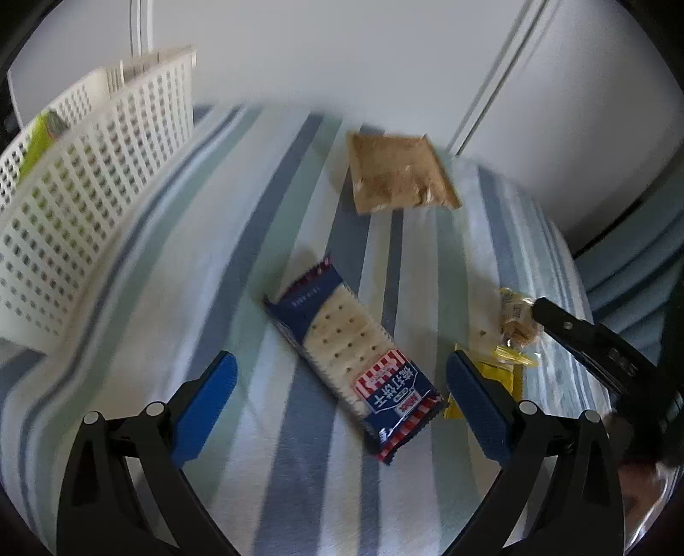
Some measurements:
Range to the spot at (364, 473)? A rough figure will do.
5 in
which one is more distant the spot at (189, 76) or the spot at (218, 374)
the spot at (189, 76)
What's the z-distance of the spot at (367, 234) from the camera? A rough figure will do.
8 in
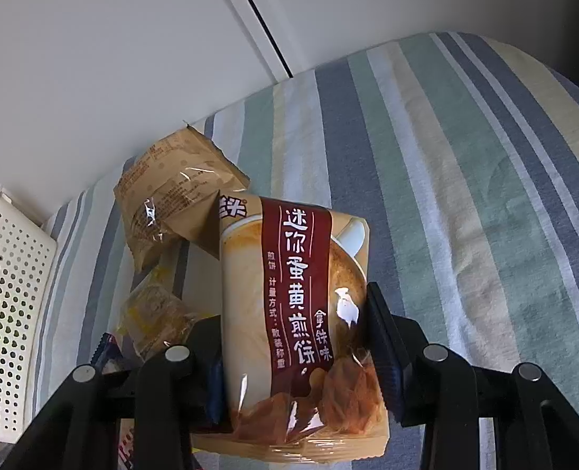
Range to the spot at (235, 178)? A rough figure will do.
9 in
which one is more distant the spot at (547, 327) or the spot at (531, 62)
the spot at (531, 62)
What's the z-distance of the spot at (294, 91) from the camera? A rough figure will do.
11 in
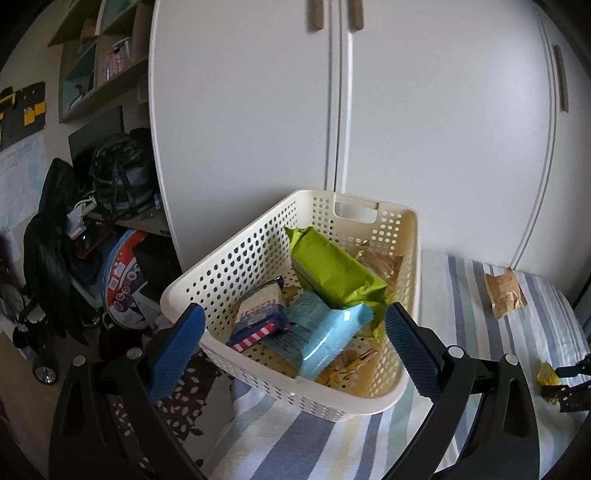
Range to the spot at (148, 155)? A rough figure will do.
28 in
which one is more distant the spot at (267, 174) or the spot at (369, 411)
the spot at (267, 174)
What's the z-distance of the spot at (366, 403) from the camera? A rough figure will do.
4 in
